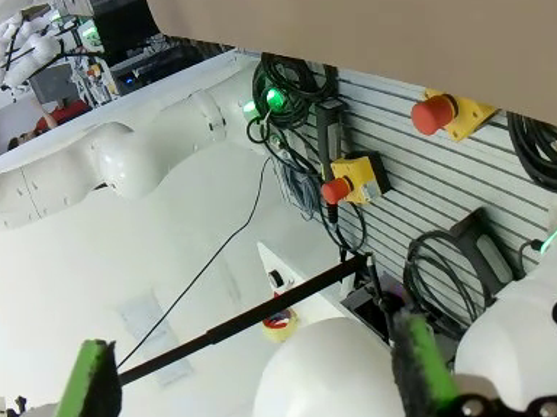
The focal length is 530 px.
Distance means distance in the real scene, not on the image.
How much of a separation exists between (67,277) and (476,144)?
5.982 ft

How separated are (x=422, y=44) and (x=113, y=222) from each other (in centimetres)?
181.0

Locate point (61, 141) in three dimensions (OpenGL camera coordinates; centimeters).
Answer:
(-82.5, 25.5, -185.9)

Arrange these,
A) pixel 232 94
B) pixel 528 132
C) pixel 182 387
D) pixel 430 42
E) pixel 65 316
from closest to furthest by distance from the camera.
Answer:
1. pixel 430 42
2. pixel 528 132
3. pixel 232 94
4. pixel 65 316
5. pixel 182 387

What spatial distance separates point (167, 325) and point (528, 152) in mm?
2064

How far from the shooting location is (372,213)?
0.98 metres

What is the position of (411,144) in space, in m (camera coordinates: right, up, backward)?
(0.199, 0.096, -0.760)

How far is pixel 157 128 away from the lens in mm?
982

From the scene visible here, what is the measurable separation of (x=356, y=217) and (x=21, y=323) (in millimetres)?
1625

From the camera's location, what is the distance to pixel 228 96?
103.5 cm

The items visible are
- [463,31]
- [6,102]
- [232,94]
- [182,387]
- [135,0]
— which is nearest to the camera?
[463,31]

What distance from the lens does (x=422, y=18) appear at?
41.3 centimetres

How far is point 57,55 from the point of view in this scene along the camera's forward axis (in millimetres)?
2644

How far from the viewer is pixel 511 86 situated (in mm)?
366

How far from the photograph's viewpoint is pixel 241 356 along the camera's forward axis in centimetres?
257.3

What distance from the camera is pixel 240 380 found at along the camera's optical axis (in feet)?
8.61

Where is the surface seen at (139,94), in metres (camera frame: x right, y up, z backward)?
(-0.585, 0.481, -2.118)

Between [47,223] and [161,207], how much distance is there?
481 millimetres

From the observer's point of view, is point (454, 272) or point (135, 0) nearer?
point (454, 272)

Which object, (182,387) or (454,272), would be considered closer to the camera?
(454,272)

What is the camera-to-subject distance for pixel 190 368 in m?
2.47

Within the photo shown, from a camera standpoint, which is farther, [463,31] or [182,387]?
[182,387]

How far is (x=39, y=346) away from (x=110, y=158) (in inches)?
58.56
